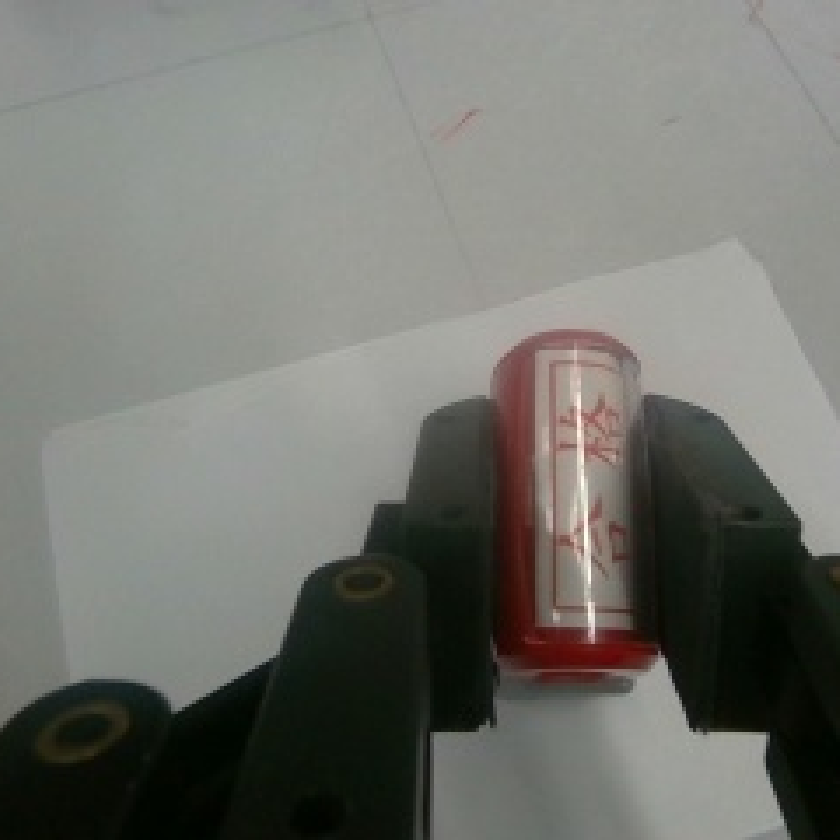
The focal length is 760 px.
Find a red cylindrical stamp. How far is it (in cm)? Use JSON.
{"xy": [565, 390], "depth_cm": 9.6}
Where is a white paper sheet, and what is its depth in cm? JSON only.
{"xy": [218, 484], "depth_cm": 14.5}
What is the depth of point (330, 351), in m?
0.156
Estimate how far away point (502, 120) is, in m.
0.178
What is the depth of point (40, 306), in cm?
16.0
